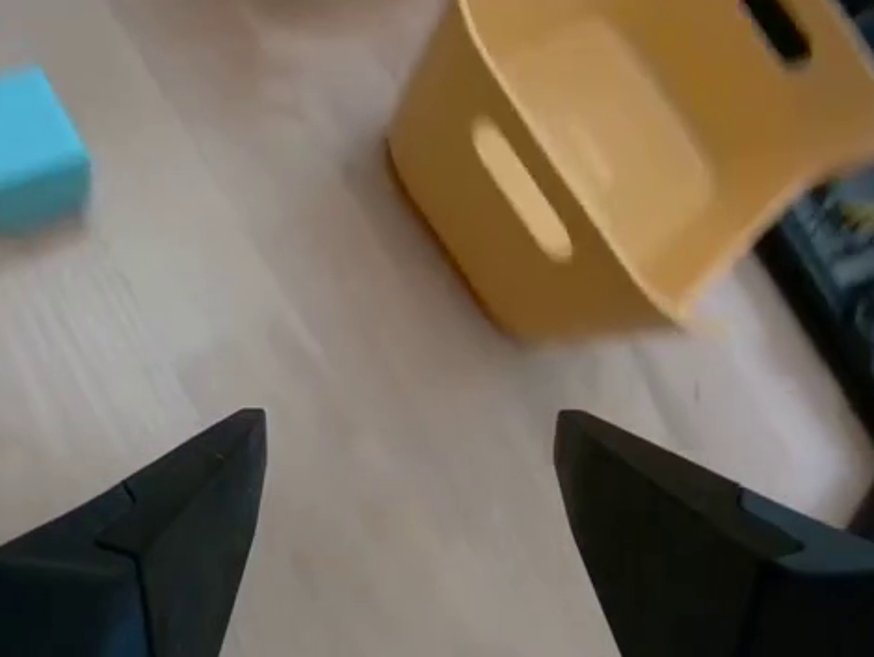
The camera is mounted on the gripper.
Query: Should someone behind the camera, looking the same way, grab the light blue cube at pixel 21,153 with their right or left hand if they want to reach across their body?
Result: right
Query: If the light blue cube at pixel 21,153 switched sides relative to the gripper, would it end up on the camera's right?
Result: yes
